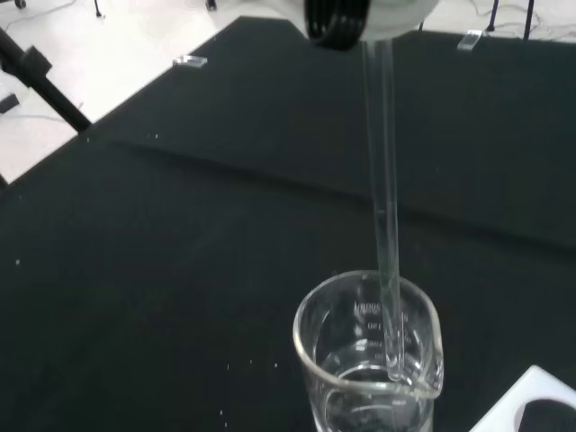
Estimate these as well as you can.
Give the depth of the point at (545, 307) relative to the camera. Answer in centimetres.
36.2 centimetres
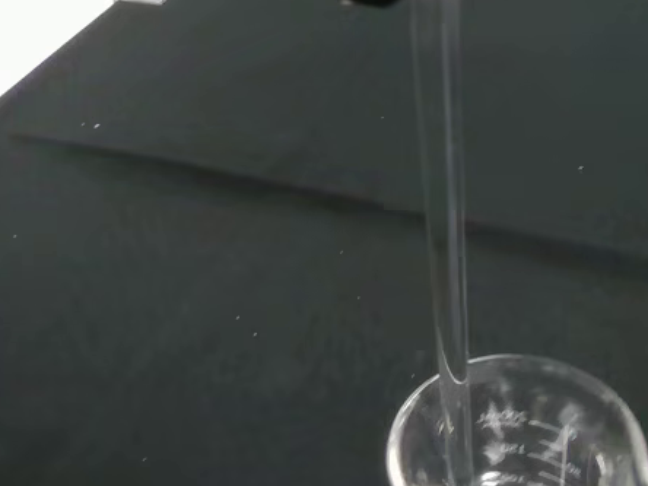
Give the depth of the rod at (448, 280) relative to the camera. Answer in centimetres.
42.0 centimetres
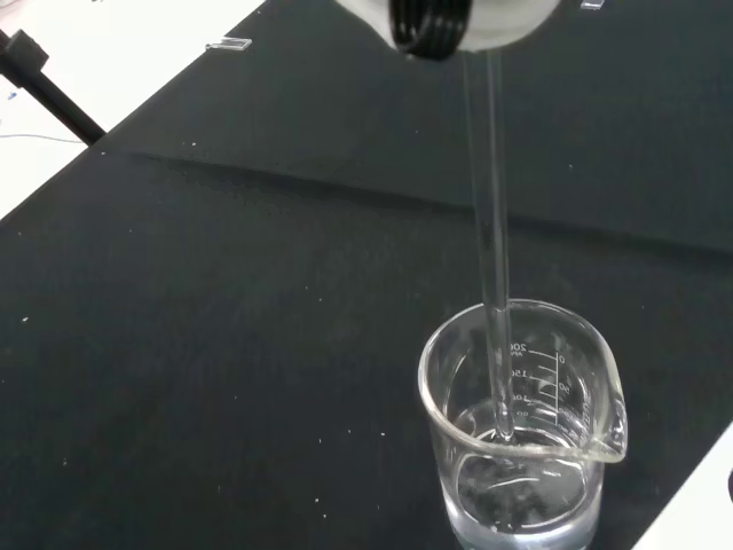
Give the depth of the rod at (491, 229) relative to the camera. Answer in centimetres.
43.8 centimetres
